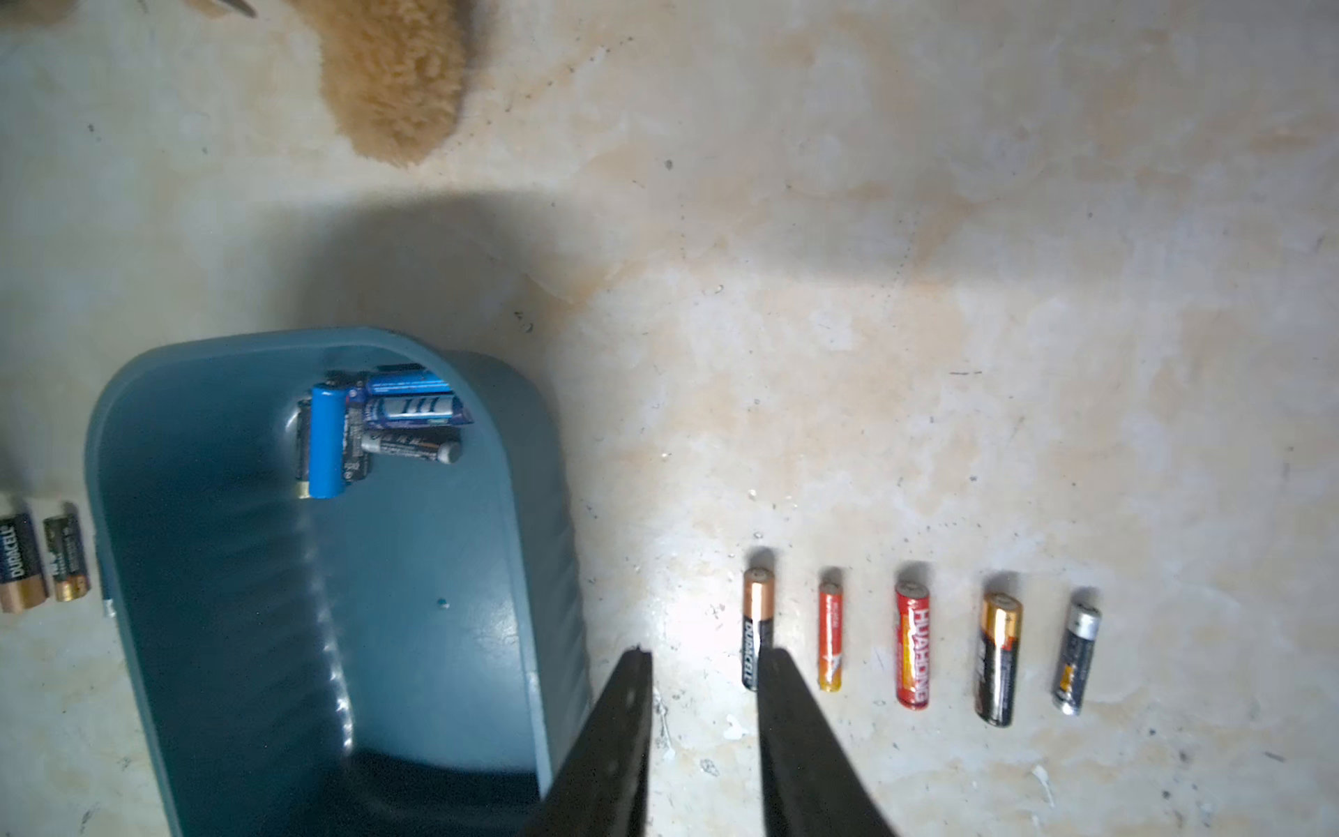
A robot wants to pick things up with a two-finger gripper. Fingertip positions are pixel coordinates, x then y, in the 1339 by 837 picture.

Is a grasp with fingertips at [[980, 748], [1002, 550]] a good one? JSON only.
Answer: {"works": true}

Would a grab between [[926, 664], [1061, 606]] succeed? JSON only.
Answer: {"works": false, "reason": "blocked"}

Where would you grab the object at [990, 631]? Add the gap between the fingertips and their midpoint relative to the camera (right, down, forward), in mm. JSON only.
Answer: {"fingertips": [[946, 649], [1034, 656]], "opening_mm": 35, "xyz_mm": [132, 96, 199]}

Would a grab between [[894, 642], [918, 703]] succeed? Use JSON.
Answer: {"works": false, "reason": "finger_hits_object"}

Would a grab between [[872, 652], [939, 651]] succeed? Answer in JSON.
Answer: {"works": true}

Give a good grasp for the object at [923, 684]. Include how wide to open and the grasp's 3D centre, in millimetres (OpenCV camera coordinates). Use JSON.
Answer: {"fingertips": [[866, 638], [948, 640]], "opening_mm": 34, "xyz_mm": [98, 92, 203]}

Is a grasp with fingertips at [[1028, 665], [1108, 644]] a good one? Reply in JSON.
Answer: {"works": true}

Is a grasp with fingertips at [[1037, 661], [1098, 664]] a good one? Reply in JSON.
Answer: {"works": true}

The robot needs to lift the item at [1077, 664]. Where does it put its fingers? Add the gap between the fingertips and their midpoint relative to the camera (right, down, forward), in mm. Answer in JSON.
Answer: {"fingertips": [[1029, 649], [1108, 658]], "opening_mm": 31, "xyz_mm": [163, 95, 197]}

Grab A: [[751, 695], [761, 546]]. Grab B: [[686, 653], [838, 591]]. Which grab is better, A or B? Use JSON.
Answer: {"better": "A", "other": "blocked"}

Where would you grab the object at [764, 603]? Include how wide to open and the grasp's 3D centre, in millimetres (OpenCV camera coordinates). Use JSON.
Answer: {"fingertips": [[716, 619], [796, 625]], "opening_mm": 35, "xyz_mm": [34, 88, 210]}

